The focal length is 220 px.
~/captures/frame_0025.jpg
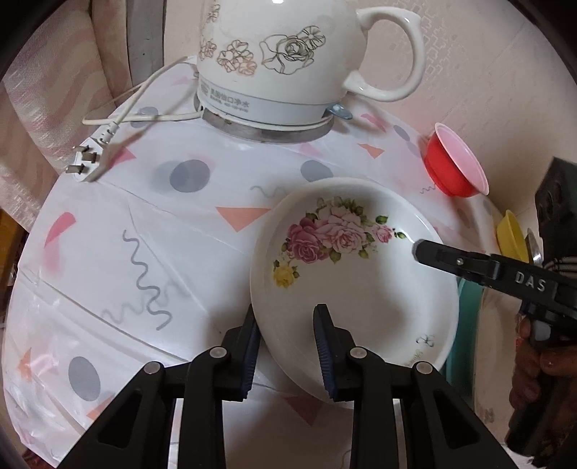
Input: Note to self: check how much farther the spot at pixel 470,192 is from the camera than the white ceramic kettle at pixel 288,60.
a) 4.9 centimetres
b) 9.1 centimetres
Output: b
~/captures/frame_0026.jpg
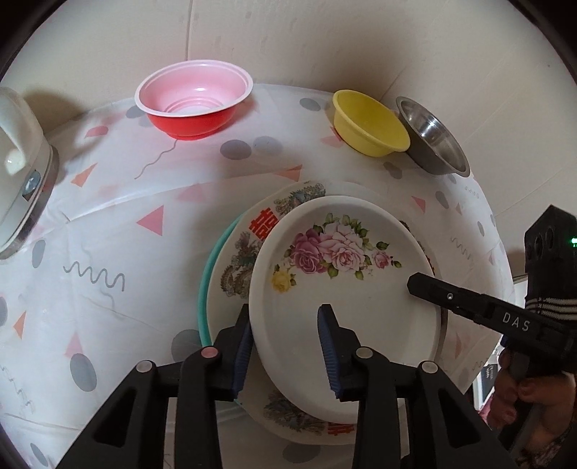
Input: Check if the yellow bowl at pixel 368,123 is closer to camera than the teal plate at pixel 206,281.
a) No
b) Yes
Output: a
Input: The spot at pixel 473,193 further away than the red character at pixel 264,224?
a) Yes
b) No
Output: a
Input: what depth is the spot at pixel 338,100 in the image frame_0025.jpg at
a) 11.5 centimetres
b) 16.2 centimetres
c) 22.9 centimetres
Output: b
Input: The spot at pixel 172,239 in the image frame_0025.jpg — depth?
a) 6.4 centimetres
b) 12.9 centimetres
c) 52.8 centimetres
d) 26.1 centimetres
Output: b
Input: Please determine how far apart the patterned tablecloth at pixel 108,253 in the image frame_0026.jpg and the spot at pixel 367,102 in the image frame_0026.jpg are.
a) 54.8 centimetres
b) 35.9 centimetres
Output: b
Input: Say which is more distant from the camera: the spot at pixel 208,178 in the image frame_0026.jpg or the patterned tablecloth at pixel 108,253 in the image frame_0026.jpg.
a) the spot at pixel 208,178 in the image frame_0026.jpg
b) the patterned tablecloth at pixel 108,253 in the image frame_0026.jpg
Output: a
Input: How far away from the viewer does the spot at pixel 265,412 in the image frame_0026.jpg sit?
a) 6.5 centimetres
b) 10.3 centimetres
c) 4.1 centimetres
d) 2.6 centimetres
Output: b
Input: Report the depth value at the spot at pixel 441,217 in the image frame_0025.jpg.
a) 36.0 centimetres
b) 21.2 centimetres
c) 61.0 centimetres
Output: b
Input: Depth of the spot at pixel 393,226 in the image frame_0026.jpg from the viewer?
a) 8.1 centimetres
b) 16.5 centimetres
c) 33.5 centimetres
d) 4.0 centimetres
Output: b
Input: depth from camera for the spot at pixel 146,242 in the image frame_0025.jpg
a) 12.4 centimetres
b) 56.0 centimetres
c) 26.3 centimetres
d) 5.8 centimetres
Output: a
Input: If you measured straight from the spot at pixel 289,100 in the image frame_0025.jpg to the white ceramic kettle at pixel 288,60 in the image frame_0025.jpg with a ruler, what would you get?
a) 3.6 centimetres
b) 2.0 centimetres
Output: a
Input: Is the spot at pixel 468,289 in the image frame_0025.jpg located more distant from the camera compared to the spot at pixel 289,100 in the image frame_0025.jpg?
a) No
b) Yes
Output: b
